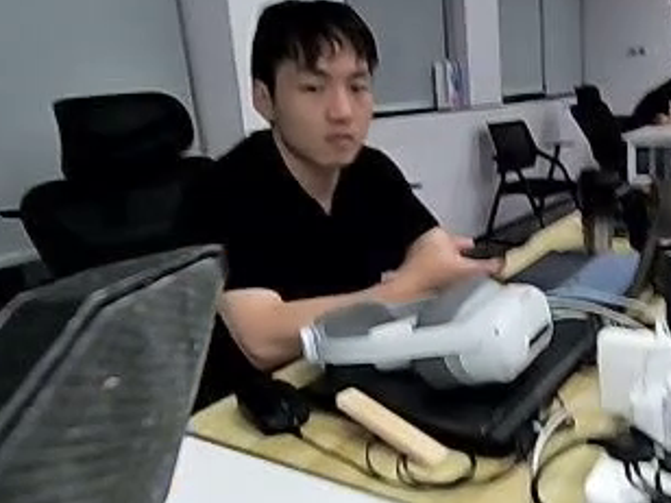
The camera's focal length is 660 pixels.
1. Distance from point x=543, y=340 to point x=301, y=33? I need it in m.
About 0.502 m
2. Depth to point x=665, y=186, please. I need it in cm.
About 95.1 cm
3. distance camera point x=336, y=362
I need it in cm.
About 77.0 cm
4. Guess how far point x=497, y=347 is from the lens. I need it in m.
About 0.661 m
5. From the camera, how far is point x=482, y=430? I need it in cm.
About 62.8 cm
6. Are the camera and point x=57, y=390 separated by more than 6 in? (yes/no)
No
